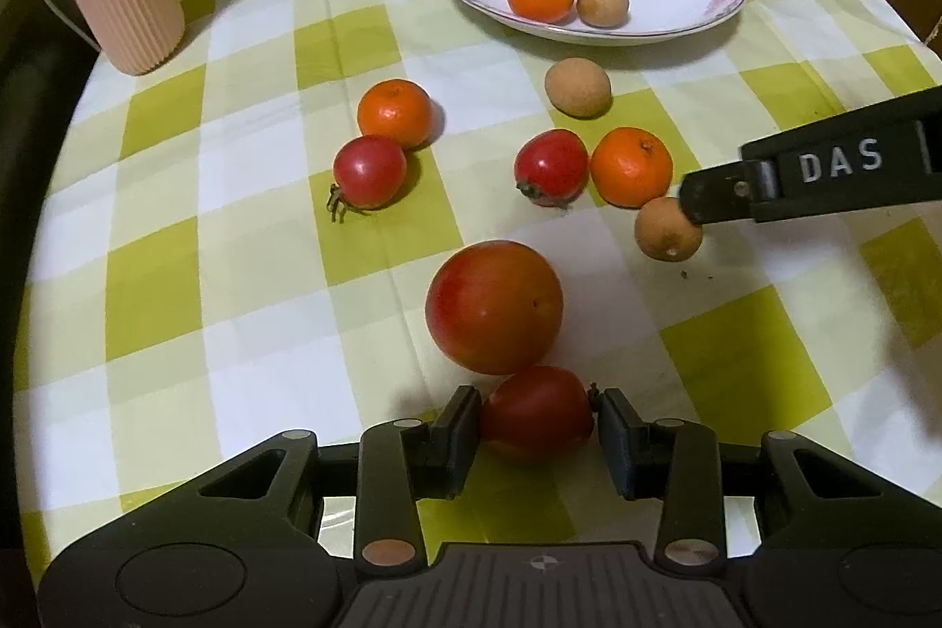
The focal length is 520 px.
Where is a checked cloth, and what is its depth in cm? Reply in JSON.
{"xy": [200, 299], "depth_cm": 17.5}
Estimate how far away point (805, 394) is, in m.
0.179
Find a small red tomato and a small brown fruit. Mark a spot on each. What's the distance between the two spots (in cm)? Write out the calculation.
Small red tomato: pixel (537, 423), depth ≈ 13.9 cm
Small brown fruit: pixel (667, 228), depth ≈ 18.7 cm
Offset in the image plane ≈ 7.6 cm
Depth offset = 18.7 − 13.9 = 4.8 cm
Total distance = √(offset in the image plane² + depth offset²) = √(7.6² + 4.8²) = 9.0 cm
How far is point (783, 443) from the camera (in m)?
0.090
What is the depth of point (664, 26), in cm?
24.8
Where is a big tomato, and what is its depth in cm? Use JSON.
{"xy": [494, 306], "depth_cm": 15.0}
